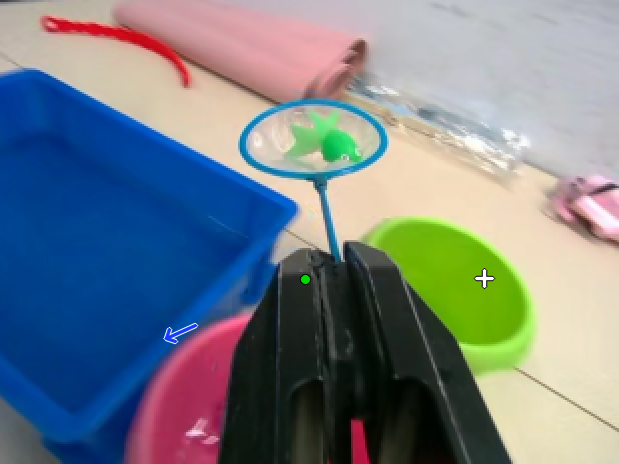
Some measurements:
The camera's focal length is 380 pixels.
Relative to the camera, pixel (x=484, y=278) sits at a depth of 26.3 cm.
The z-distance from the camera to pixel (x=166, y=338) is 18.2 cm.
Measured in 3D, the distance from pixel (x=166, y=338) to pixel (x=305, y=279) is 13.7 cm.
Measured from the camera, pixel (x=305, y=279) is 7.1 cm away.
